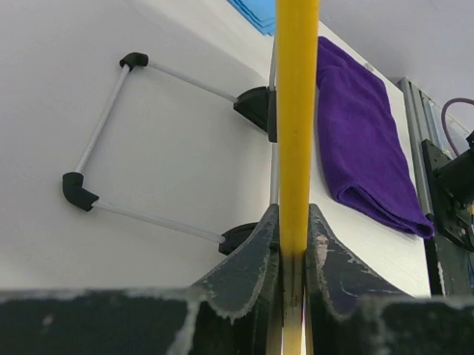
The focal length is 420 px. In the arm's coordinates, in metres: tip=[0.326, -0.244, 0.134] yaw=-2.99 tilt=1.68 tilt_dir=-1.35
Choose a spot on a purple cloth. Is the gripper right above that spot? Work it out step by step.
Purple cloth: pixel (365, 165)
Where the gripper would land: (152, 339)
Error right in the picture ≈ 0.181 m
Error up in the picture ≈ 0.229 m
Picture right, in the arm's axes = (cos(yaw), sin(yaw)) = (cos(-2.99), sin(-2.99)) = (-0.989, -0.151)
Picture up, in the arm's axes = (-sin(yaw), cos(yaw)) = (0.151, -0.989)
Move = error right × picture right + error up × picture up = 0.181 × (-0.989, -0.151) + 0.229 × (0.151, -0.989) = (-0.144, -0.254) m
Goal = tip + move = (0.326, -0.244) + (-0.144, -0.254) = (0.182, -0.498) m
Distance to move = √((-0.144)² + (-0.254)²) = 0.292 m
Lined up (within 0.02 m)? 0.292 ≥ 0.02, so no
